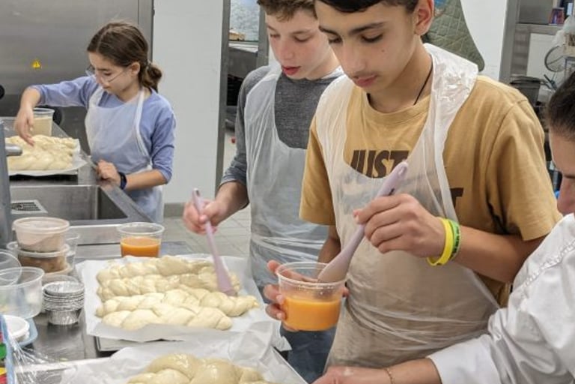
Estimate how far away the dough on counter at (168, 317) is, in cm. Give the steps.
Opposite edges: (103, 317), (228, 316)
True size ≈ 27.4 cm
Size in pixels = √((228 - 103)² + (317 - 316)²) = 125 px
Focal length ≈ 740 px
Depth = focal length × true size / size in pixels = 740 × 27.4 / 125 = 162.2 cm
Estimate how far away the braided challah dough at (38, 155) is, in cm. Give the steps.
Opposite edges: (6, 144), (79, 144)
True size ≈ 30.4 cm
Size in pixels = 79 - 6 = 73 px
Depth = focal length × true size / size in pixels = 740 × 30.4 / 73 = 308.2 cm
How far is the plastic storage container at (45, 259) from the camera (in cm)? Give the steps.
Opposite edges: (8, 250), (74, 253)
True size ≈ 16.8 cm
Size in pixels = √((74 - 8)² + (253 - 250)²) = 66 px
Depth = focal length × true size / size in pixels = 740 × 16.8 / 66 = 188.4 cm
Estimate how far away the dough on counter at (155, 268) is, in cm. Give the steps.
Opposite edges: (98, 273), (214, 268)
True size ≈ 30.3 cm
Size in pixels = √((214 - 98)² + (273 - 268)²) = 116 px
Depth = focal length × true size / size in pixels = 740 × 30.3 / 116 = 193.3 cm
